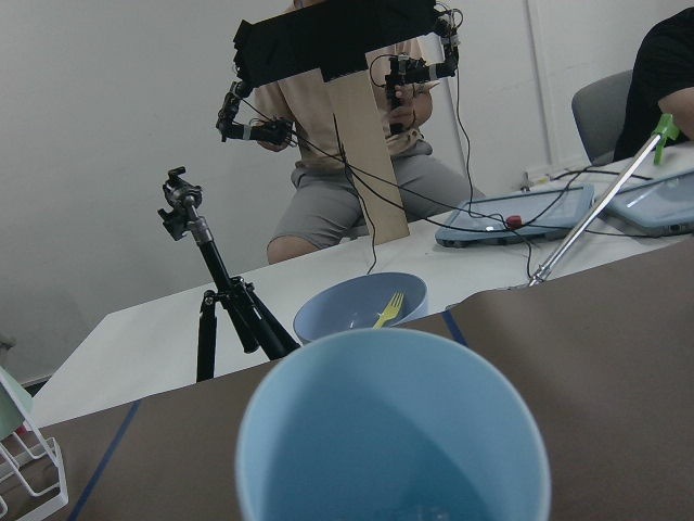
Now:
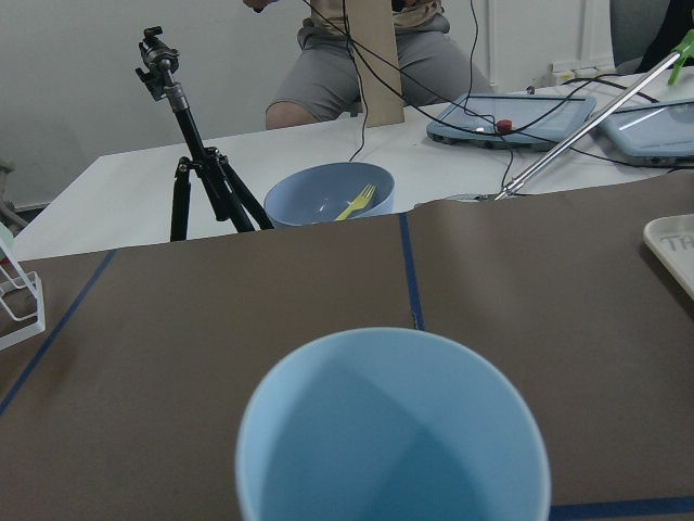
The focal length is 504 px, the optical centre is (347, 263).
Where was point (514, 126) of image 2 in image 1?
[523, 220]
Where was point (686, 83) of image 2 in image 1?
[670, 161]
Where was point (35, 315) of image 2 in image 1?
[56, 486]
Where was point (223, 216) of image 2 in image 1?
[252, 347]
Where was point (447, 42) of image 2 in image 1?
[433, 162]
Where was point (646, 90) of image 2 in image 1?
[638, 172]
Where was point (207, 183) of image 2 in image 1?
[235, 313]
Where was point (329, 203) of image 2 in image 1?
[358, 318]
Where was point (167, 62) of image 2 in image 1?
[191, 198]
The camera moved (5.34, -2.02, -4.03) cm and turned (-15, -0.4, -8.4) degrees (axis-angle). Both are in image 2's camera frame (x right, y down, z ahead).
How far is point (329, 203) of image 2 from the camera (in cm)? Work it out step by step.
Same point in image 1: (358, 318)
Lens distortion: small
Corrected for the turn = (358, 318) rotated by (15, 0.4, 8.4) degrees = (363, 187)
Shift in x = 363 - 329 = 34 px
Pixels from centre = 363 - 347 = 16 px
Depth = (focal length * move right - pixels from centre * move ahead) / shift = (504 * 5.34 - 16 * (-4.03)) / 34 = (2691.36 - (-64.48)) / 34 = 2755.84 / 34 = 81.1 cm
